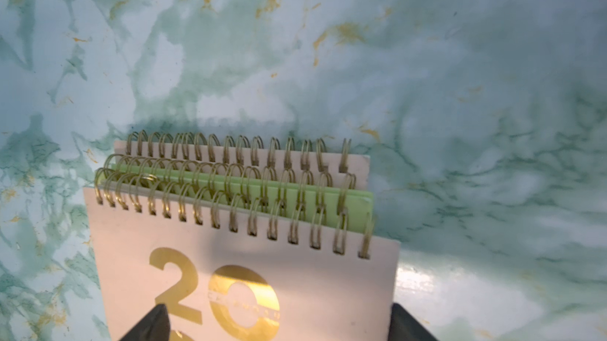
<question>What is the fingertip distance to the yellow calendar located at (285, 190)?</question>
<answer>Estimated at 4.7 cm.</answer>
